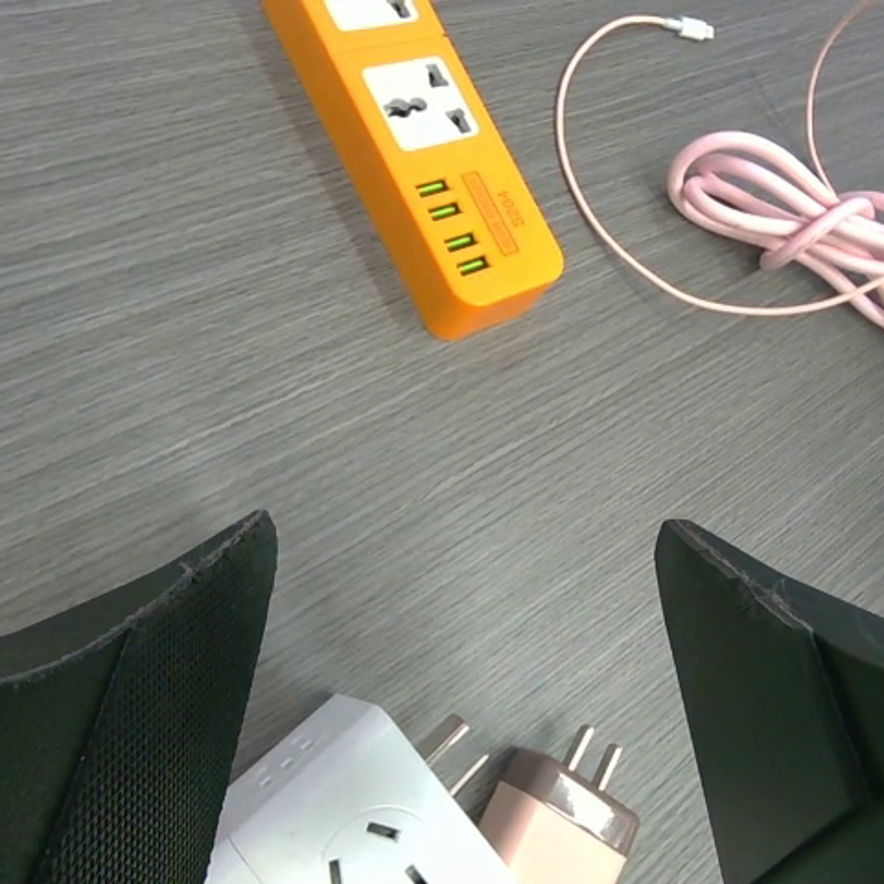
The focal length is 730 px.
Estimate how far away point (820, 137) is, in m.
0.39
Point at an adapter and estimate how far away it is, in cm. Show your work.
Position in the image: (441, 185)
Endpoints: (351, 177), (486, 108)
Span in pixels = sqrt((486 - 351)^2 + (177 - 108)^2) = 152 px
Physical span: about 5.6 cm
Depth = focal length * physical span / span in pixels = 730 * 5.6 / 152 = 26.9 cm
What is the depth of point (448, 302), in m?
0.25
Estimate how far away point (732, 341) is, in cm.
32.9
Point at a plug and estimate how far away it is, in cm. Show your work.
Position in the image: (555, 824)
Endpoints: (488, 804), (619, 804)
Span in pixels = 619 - 488 = 131 px
Physical span: about 4.1 cm
Depth = focal length * physical span / span in pixels = 730 * 4.1 / 131 = 22.8 cm
